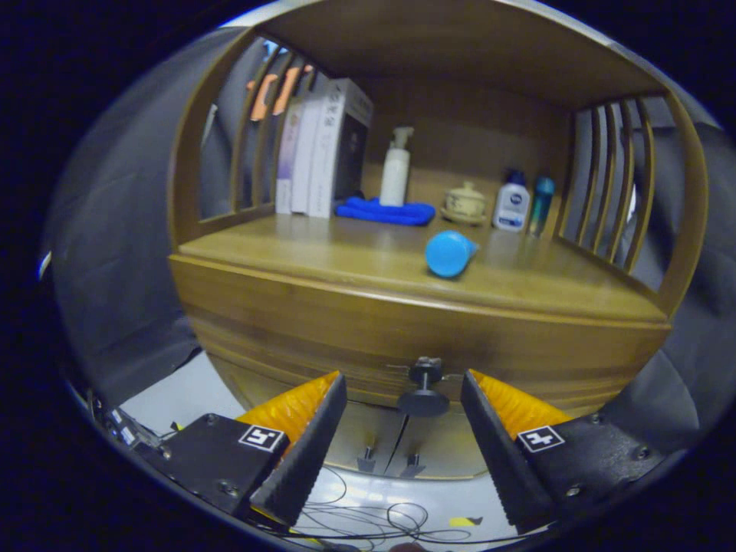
Quick one: depth of the blue cup at pixel (448, 254)? No need to be exact. Write numbers in words. sixteen centimetres
The countertop at pixel (341, 257) — depth? No need to be exact. Write numbers in words. twenty centimetres
Tell me the distance from the camera to the drawer at pixel (417, 337). No need to be exact. Write numbers in words. sixteen centimetres
Please report the distance between the lens and the spot at (387, 357). No need to be exact. Write numbers in words. seventeen centimetres
